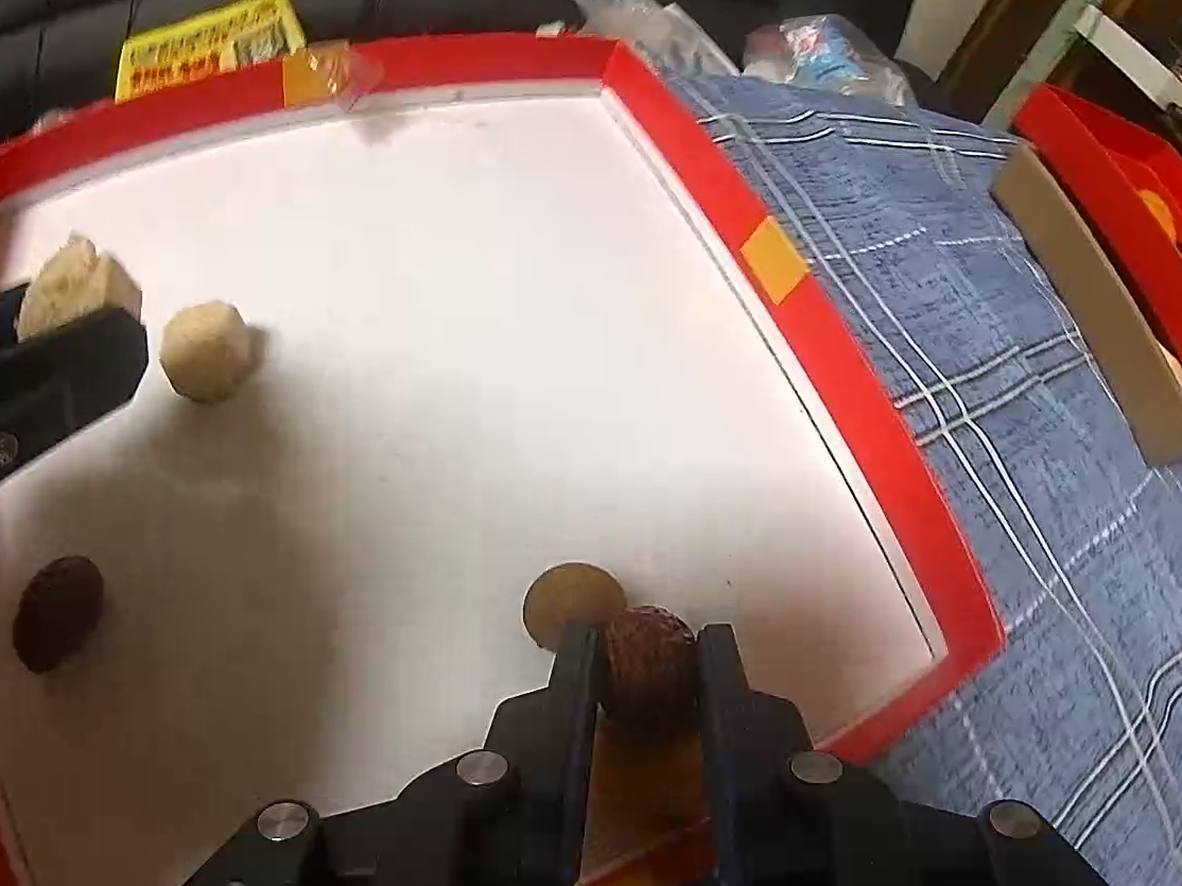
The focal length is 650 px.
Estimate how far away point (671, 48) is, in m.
0.640
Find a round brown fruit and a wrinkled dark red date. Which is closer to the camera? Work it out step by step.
Round brown fruit: at (572, 603), depth ≈ 13.2 cm
Wrinkled dark red date: at (648, 672), depth ≈ 11.0 cm
Comparison: 11.0 < 13.2
Closer: wrinkled dark red date
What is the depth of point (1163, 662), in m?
0.206
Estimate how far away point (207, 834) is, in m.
0.103
